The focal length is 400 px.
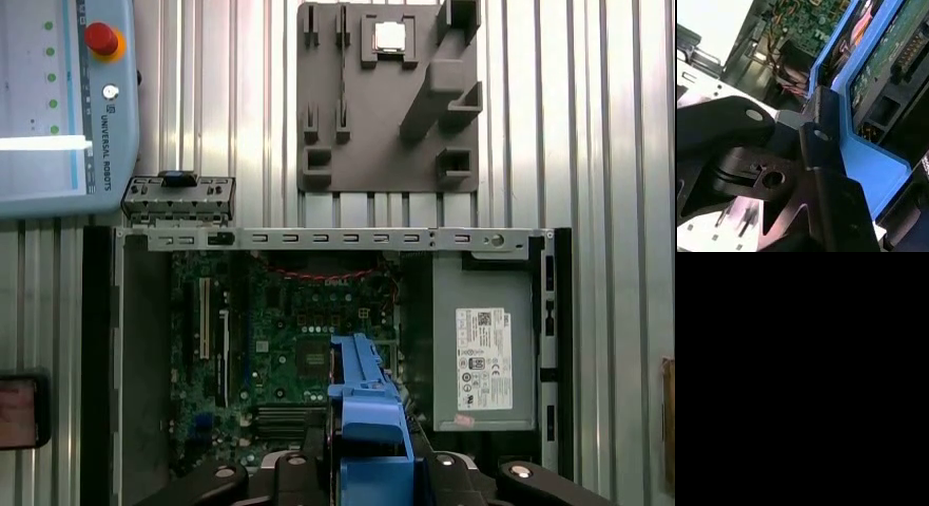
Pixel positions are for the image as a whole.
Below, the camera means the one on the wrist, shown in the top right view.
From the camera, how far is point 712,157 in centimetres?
10.0

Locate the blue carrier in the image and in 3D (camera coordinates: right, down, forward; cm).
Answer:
[862,164], at (1.9, 1.2, 12.7)

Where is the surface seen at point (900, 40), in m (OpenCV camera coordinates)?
(0.032, -0.028, 0.134)

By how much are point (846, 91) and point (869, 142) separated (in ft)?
0.121

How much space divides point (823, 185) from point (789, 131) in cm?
3.2

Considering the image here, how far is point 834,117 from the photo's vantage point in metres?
0.139

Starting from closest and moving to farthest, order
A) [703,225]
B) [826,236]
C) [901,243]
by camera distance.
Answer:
[826,236] → [901,243] → [703,225]

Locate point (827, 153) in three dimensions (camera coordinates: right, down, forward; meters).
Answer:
(0.007, 0.008, 0.109)

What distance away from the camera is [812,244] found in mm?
80

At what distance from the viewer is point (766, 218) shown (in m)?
0.109

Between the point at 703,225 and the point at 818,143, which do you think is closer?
the point at 818,143

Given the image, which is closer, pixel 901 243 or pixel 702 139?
pixel 702 139

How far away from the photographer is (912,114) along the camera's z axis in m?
0.130

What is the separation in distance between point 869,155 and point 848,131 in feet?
0.034

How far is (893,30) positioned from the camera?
0.482 ft

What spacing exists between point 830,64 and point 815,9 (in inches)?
8.67

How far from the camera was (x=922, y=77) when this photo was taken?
0.126 meters

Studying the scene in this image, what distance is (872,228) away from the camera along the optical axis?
0.280 ft
